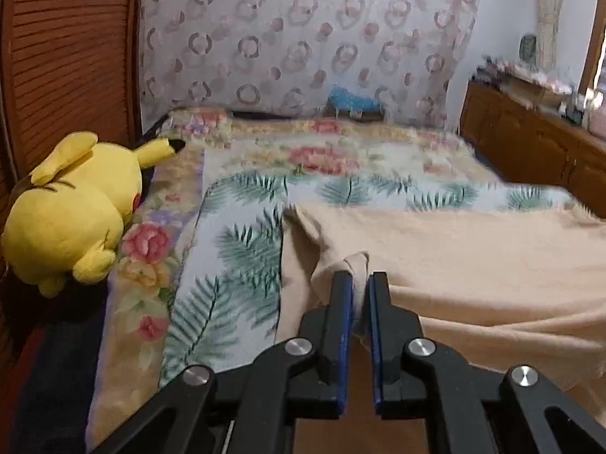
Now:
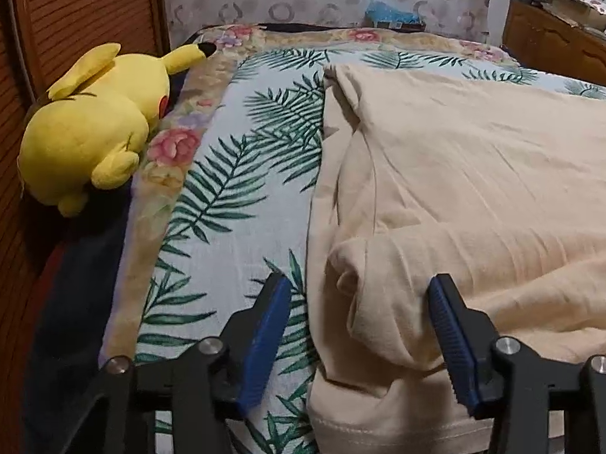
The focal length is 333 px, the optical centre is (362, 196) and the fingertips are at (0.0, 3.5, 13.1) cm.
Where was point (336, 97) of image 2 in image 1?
[293, 241]
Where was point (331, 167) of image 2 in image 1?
[288, 316]
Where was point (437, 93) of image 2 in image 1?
[382, 232]
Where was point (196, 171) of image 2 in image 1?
[180, 311]
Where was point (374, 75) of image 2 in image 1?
[327, 214]
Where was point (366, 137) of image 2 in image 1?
[321, 277]
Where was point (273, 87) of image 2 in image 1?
[239, 223]
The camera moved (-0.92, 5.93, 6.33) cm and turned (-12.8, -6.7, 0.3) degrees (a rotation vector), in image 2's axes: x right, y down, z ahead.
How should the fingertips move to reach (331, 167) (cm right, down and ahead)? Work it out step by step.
Match in image 1: (288, 316)
Lens distortion: too large to triangulate
Depth ≈ 21.6 cm
Right of the camera = (x - centre x) * depth / focal length = (331 - 362) * 21.6 / 333 = -2.0 cm
Down from the camera = (y - centre y) * depth / focal length = (167 - 196) * 21.6 / 333 = -1.9 cm
From the fingertips = (right, down, depth) - fingertips = (-2.0, -1.9, 21.6) - (0.0, 3.5, 13.1) = (-2.0, -5.4, 8.5) cm
Is that point where the fingertips would close? no
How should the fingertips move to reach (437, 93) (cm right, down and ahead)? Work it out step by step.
Match in image 1: (382, 232)
Lens distortion: too large to triangulate
Depth ≈ 31.9 cm
Right of the camera ≈ 7.6 cm
Down from the camera ≈ -10.5 cm
From the fingertips = (right, down, depth) - fingertips = (7.6, -10.5, 31.9) - (0.0, 3.5, 13.1) = (7.6, -14.0, 18.8) cm
Is that point where the fingertips would close? no
